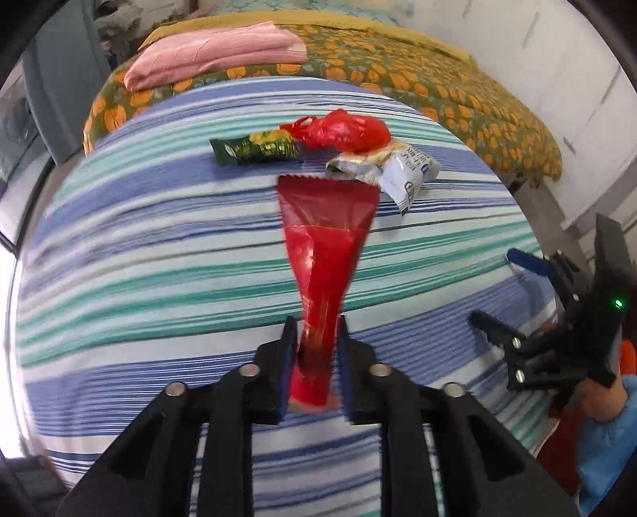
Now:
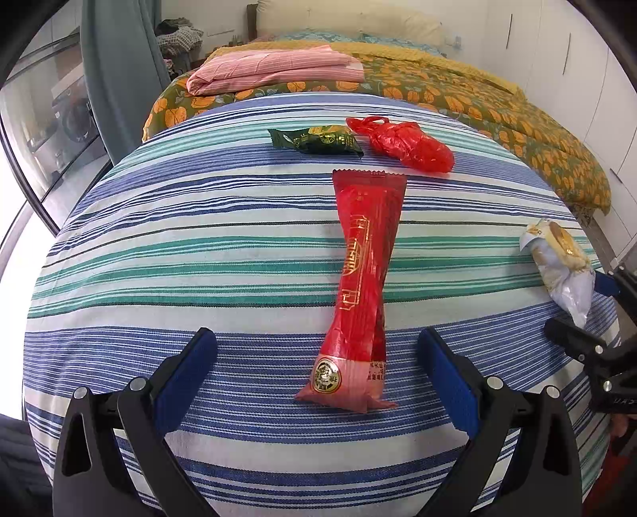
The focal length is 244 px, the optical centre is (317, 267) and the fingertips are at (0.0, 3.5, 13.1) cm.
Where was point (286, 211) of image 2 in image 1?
[236, 236]
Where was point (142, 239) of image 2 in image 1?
[111, 276]
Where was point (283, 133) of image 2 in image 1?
[224, 142]
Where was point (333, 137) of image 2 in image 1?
[274, 147]
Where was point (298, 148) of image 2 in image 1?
[240, 160]
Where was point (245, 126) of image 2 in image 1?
[186, 130]
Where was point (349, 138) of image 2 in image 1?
[289, 146]
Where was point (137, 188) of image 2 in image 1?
[91, 215]
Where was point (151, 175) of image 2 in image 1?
[101, 199]
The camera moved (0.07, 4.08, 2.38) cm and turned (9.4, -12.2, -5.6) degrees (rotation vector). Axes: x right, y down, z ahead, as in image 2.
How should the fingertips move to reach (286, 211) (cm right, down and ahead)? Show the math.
In image 1: (236, 236)
Lens distortion: small
Without the rotation = (236, 236) rotated by (-9.4, 12.2, 5.6) degrees = (292, 272)
Disparity in y = 272 - 211 = 61 px
Pixels from centre = 272 - 267 = 5 px
Depth = (focal length × move down - pixels from centre × move ahead) / disparity = (244 × 4.08 - 5 × 2.38) / 61 = (995.52 - 11.9) / 61 = 983.62 / 61 = 16.1 cm
Right of the camera = (x - centre x) × depth / focal length = (286 - 317) × 16.1 / 244 = -2.0 cm
Down from the camera = (y - centre y) × depth / focal length = (211 - 267) × 16.1 / 244 = -3.7 cm
From the fingertips = (right, down, depth) - fingertips = (-2.0, -3.7, 16.1) - (0.0, 3.5, 13.1) = (-2.0, -7.2, 3.0) cm
Between the fingers? no
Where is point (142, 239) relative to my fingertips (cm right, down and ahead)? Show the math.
In image 1: (111, 276)
Lens distortion: noticeable, but triangulation still works here
Without the rotation = (111, 276) rotated by (-9.4, 12.2, 5.6) degrees = (184, 297)
Disparity in y = 297 - 239 = 58 px
Pixels from centre = 297 - 267 = 30 px
Depth = (focal length × move down - pixels from centre × move ahead) / disparity = (244 × 4.08 - 30 × 2.38) / 58 = (995.52 - 71.4) / 58 = 924.12 / 58 = 15.9 cm
Right of the camera ≈ -14.1 cm
Down from the camera ≈ -2.2 cm
From the fingertips = (right, down, depth) - fingertips = (-14.1, -2.2, 15.9) - (0.0, 3.5, 13.1) = (-14.1, -5.7, 2.8) cm
Between the fingers? no
